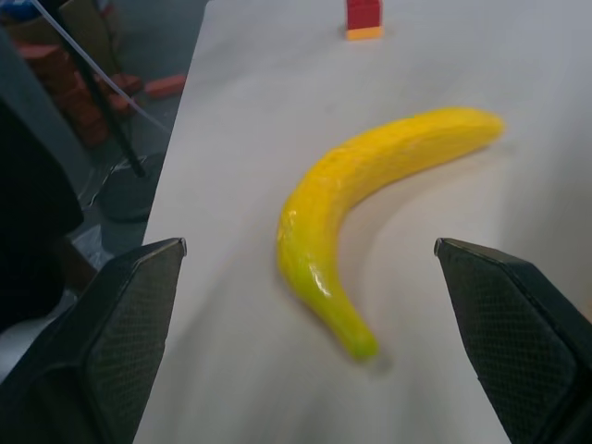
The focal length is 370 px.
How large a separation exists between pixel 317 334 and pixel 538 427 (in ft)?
0.316

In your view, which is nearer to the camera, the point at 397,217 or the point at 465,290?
the point at 465,290

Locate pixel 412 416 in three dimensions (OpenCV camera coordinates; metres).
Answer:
(0.041, 0.066, 0.122)

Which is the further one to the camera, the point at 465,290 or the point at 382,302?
the point at 382,302

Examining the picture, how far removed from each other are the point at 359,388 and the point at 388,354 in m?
0.017

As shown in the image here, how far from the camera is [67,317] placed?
6.1cm

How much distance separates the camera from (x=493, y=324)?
74 millimetres

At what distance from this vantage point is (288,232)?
0.508ft

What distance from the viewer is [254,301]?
16.8cm

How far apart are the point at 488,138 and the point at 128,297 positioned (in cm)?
19.5

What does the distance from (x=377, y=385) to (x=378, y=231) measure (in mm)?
75

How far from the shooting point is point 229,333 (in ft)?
0.521

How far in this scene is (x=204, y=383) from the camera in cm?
14.5

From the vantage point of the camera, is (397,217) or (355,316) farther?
(397,217)

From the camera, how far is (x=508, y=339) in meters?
0.070

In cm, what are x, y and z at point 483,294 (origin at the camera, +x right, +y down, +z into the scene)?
(4.2, 1.6, 7.9)

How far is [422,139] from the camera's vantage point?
0.180 meters

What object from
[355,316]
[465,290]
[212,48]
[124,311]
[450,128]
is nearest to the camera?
[124,311]

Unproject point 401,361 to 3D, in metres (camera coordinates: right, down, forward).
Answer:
(0.042, 0.053, 0.137)

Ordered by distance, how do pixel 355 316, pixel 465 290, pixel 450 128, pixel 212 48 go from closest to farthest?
pixel 465 290 → pixel 355 316 → pixel 450 128 → pixel 212 48

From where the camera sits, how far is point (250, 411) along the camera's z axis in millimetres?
137

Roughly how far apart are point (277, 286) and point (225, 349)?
0.119 ft

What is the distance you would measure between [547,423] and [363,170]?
126 millimetres
